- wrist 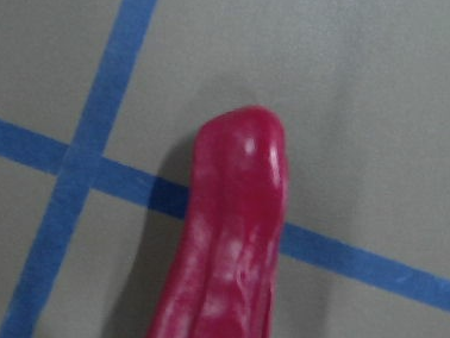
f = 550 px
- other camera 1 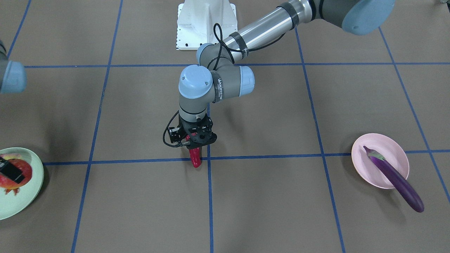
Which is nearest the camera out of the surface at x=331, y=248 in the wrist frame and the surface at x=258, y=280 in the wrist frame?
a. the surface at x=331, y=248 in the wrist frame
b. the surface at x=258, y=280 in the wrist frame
b
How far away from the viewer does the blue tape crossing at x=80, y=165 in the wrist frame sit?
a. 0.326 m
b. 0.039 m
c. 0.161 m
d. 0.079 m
c
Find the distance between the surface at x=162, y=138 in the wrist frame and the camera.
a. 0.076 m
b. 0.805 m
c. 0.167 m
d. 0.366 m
c
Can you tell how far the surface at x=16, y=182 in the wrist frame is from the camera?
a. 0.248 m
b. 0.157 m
b
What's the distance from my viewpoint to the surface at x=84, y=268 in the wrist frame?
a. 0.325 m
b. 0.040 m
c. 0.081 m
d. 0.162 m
d
